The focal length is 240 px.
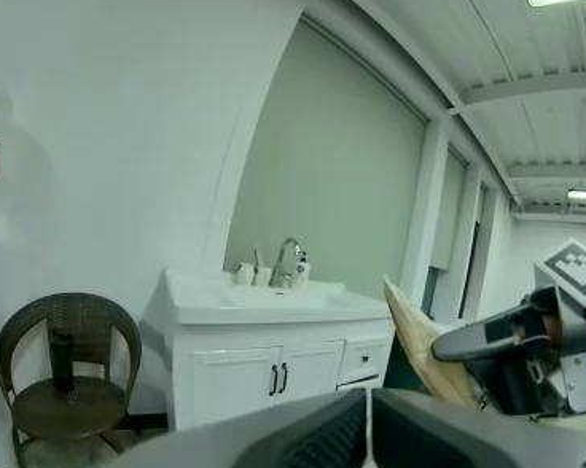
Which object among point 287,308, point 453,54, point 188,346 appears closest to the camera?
point 188,346

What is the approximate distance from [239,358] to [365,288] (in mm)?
1286

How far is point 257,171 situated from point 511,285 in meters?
4.60

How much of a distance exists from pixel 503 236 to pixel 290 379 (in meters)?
4.27

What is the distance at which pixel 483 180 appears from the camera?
275.2 centimetres

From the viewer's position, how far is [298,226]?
1476mm

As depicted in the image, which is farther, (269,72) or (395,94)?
(395,94)

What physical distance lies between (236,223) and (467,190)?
280.5cm

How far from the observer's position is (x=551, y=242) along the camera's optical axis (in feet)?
8.74

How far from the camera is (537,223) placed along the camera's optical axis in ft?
9.69

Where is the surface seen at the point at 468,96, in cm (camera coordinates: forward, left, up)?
(185.3, -161.7, 148.4)

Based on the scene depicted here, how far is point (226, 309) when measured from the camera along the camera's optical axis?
66.4 centimetres

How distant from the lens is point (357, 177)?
1.71 m

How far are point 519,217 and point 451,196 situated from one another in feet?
7.77

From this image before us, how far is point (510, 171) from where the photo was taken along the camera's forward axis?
2.64m

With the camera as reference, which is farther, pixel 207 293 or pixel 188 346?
pixel 207 293

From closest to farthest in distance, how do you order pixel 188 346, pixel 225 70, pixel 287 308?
1. pixel 188 346
2. pixel 287 308
3. pixel 225 70

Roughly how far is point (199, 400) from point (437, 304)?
2785 millimetres

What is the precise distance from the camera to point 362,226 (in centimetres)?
173.8

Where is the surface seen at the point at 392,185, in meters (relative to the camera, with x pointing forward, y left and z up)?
(1.914, -0.815, 0.435)

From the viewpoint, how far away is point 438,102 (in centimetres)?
197.7

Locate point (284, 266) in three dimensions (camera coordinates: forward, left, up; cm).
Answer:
(124.7, 4.7, -16.5)
